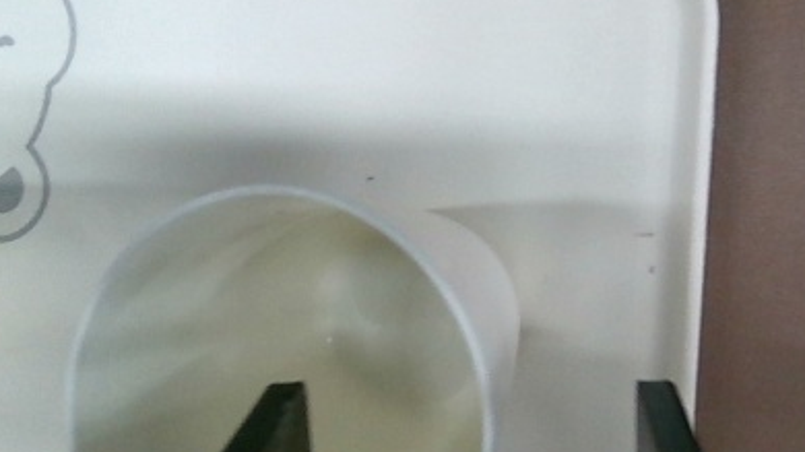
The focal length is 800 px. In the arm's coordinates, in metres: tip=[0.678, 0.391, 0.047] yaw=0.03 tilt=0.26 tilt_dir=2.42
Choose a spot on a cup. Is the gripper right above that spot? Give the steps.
Cup: pixel (263, 283)
Where the gripper would land: (494, 378)
Offset right in the image ≈ -0.058 m
Offset up in the image ≈ 0.022 m
Image right, in the arm's axes = (cos(yaw), sin(yaw)) = (cos(0.03), sin(0.03)) = (1.000, 0.030)
Image up, in the arm's axes = (-sin(yaw), cos(yaw)) = (-0.030, 1.000)
Move = offset right × image right + offset up × image up = -0.058 × (1.000, 0.030) + 0.022 × (-0.030, 1.000) = (-0.059, 0.020) m
Target = tip + move = (0.678, 0.391) + (-0.059, 0.020) = (0.619, 0.411) m
Length of the move = √((-0.059)² + 0.020²) = 0.062 m
Lined up (within 0.02 m)? 0.062 ≥ 0.02, so no
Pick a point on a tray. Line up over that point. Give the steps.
Tray: pixel (484, 56)
Where the gripper would land: (494, 378)
Offset right in the image ≈ -0.006 m
Offset up in the image ≈ 0.079 m
Image right, in the arm's axes = (cos(yaw), sin(yaw)) = (cos(0.03), sin(0.03)) = (1.000, 0.030)
Image up, in the arm's axes = (-sin(yaw), cos(yaw)) = (-0.030, 1.000)
Move = offset right × image right + offset up × image up = -0.006 × (1.000, 0.030) + 0.079 × (-0.030, 1.000) = (-0.008, 0.079) m
Target = tip + move = (0.678, 0.391) + (-0.008, 0.079) = (0.670, 0.470) m
Length of the move = √((-0.008)² + 0.079²) = 0.079 m
Lined up before moving (within 0.02 m)? 0.079 ≥ 0.02, so no
